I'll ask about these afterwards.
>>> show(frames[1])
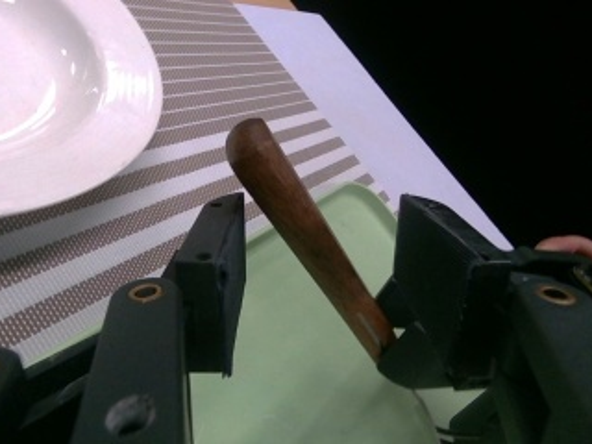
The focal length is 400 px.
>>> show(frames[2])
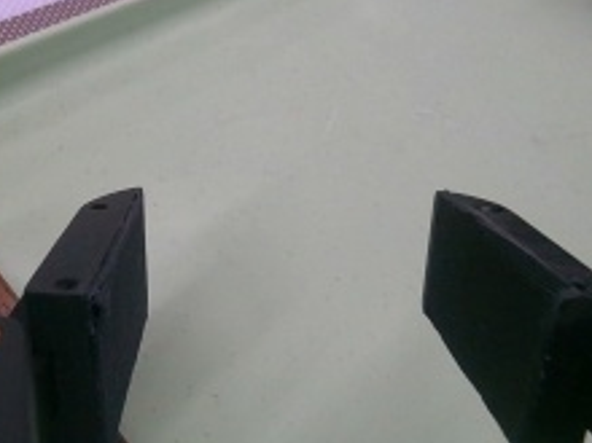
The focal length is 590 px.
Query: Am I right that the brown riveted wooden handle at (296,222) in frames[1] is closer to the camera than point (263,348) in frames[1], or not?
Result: yes
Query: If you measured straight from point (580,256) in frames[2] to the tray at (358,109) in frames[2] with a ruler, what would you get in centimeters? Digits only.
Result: 8.7
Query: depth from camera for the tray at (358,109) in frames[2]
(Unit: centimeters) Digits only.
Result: 19.9
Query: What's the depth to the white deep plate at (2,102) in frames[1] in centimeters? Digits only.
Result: 19.1
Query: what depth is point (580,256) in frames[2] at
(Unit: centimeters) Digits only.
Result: 20.2
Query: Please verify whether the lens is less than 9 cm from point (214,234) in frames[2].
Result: no
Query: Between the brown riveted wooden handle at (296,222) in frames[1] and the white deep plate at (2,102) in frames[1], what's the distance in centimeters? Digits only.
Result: 17.9
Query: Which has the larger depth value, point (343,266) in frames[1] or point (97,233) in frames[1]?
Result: point (97,233) in frames[1]
